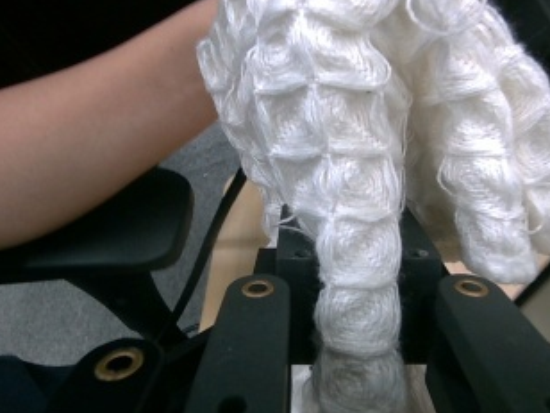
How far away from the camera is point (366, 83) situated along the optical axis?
0.072 meters

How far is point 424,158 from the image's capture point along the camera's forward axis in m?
0.091

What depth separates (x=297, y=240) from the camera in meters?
0.086

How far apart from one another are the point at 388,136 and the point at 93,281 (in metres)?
0.368

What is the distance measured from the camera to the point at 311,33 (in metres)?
0.072

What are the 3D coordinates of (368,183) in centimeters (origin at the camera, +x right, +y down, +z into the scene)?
(1.8, -0.4, 7.4)

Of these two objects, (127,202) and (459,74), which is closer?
(459,74)

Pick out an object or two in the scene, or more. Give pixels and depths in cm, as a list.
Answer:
- white waffle-weave cloth (397, 127): 8.1 cm

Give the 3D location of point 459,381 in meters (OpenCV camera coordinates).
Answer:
(0.032, 0.030, 0.064)

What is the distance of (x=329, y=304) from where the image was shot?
74 mm

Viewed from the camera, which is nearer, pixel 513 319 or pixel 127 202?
pixel 513 319

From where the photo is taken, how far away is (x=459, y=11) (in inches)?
3.07

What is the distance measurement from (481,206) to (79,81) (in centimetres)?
23.5

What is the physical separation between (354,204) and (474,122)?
1.31 inches

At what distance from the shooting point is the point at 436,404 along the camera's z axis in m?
0.071

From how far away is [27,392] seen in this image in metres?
0.361

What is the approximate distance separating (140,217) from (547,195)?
267 millimetres
